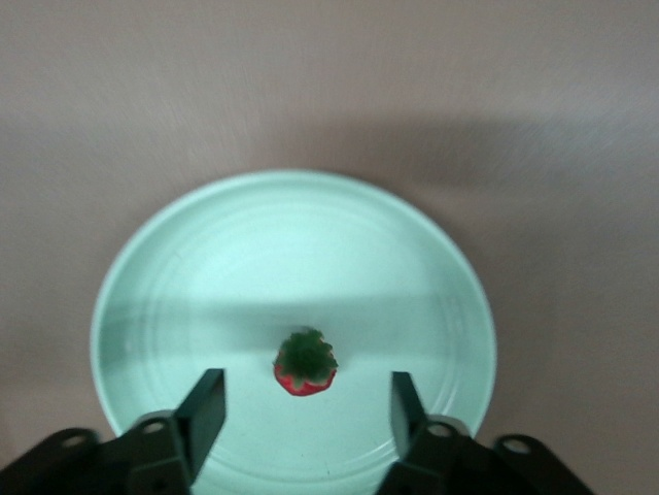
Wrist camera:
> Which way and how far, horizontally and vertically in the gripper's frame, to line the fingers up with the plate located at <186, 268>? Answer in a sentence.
It's 6.4 cm to the left and 5.0 cm up in the gripper's frame.
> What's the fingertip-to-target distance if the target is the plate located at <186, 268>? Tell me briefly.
It measures 9.3 cm.
